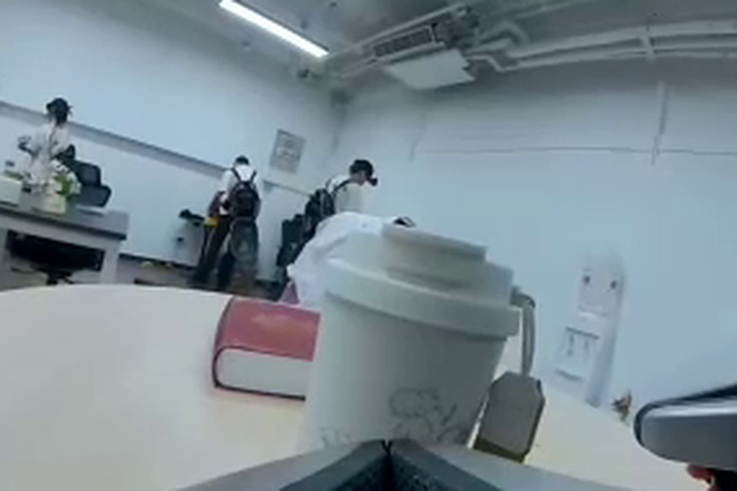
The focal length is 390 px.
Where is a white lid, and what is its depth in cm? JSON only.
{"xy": [409, 275], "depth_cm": 14.4}
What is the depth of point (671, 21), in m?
2.147
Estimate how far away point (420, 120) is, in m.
4.602
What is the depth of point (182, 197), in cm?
473.4
